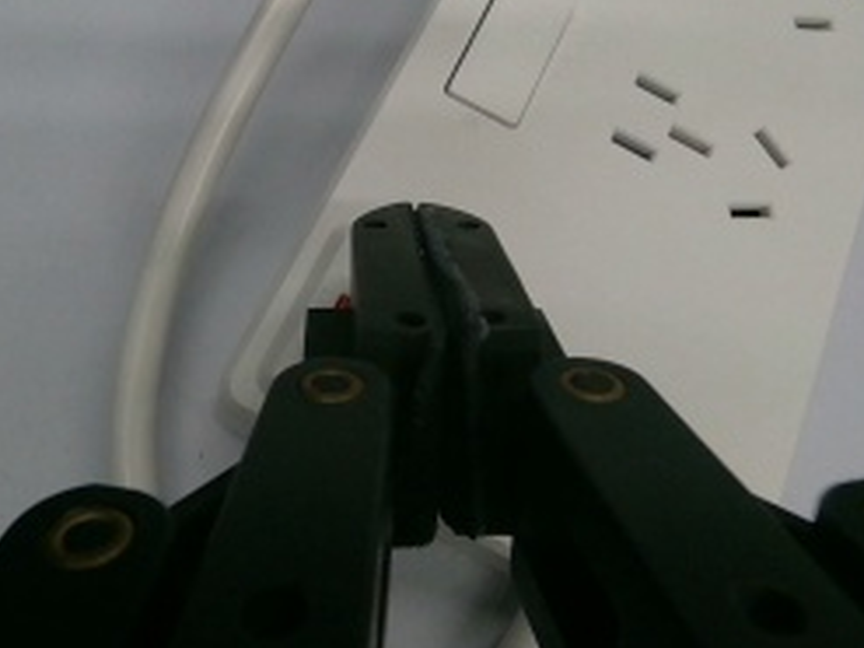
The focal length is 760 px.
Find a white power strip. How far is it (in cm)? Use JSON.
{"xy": [638, 96], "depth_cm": 13.2}
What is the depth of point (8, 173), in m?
0.14
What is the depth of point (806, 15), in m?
0.14
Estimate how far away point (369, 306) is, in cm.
8.1
